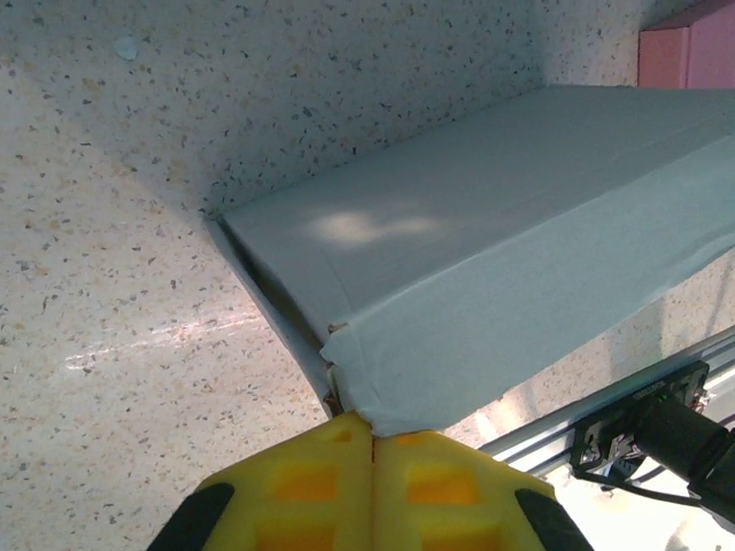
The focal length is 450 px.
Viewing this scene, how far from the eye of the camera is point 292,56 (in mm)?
189

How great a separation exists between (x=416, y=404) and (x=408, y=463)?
0.020m

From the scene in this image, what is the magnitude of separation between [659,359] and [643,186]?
411mm

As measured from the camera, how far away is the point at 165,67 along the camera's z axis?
0.169 metres

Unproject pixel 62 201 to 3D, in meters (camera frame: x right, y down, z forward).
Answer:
(-0.116, -0.028, 0.169)

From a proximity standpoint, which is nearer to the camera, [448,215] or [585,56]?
[448,215]

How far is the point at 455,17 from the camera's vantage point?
0.712 feet

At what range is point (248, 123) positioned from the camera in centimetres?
19.0

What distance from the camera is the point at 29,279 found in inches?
6.78

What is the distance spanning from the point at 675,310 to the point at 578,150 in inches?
14.57

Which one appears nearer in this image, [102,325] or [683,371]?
[102,325]

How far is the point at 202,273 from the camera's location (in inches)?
8.00

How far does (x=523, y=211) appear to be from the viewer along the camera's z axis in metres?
0.112

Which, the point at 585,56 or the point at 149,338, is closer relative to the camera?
the point at 149,338

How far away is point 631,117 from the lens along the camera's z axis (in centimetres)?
15.9

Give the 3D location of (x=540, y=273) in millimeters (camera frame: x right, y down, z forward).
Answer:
(40, 0, 104)

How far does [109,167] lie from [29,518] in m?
0.167

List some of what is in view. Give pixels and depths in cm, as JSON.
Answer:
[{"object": "box", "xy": [494, 241], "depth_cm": 10.1}]
